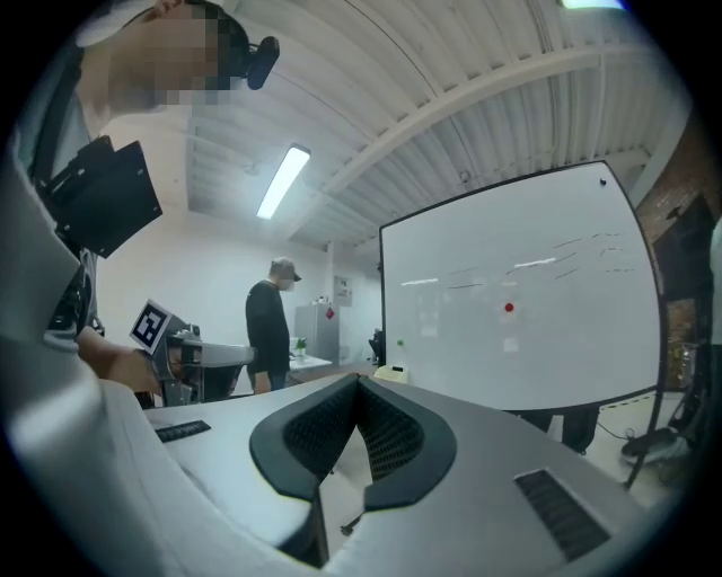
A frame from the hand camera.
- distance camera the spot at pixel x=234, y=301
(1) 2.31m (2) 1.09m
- (1) 2.31m
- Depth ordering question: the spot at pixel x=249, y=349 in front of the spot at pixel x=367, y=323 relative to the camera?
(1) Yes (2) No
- (1) Yes
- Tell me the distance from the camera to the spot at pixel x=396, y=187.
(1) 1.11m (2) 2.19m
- (2) 2.19m
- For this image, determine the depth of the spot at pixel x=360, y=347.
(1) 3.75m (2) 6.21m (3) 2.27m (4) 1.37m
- (1) 3.75m
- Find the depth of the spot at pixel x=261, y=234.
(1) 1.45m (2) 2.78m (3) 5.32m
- (2) 2.78m
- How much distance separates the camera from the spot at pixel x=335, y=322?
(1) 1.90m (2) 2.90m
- (2) 2.90m
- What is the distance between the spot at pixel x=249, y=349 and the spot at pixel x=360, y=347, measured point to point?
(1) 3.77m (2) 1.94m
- (1) 3.77m
